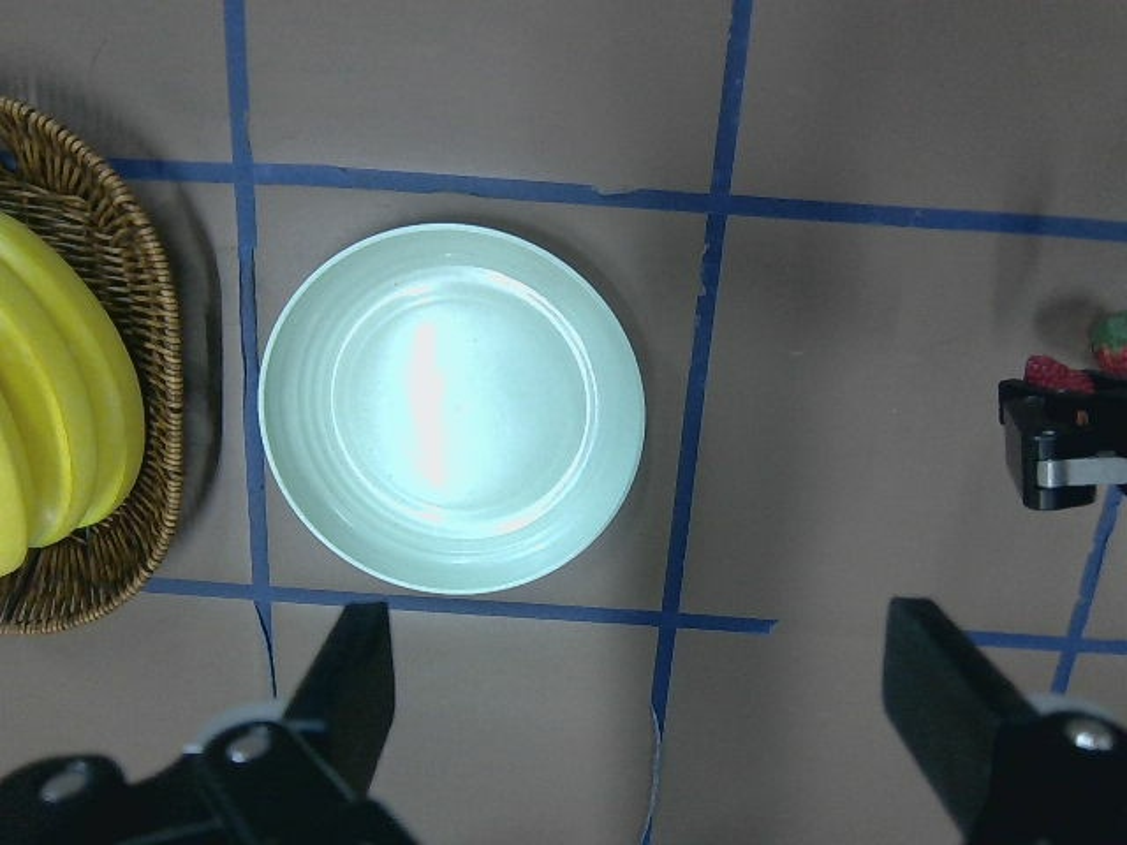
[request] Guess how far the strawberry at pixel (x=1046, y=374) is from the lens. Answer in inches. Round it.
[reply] Approximately 14 inches.
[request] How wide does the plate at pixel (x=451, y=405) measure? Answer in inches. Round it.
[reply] About 8 inches, judging by the image.
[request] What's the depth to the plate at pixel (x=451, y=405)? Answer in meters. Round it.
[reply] Estimated at 0.44 meters.
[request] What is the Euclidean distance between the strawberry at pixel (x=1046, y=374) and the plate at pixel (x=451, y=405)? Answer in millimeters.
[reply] That's roughly 285 millimeters.
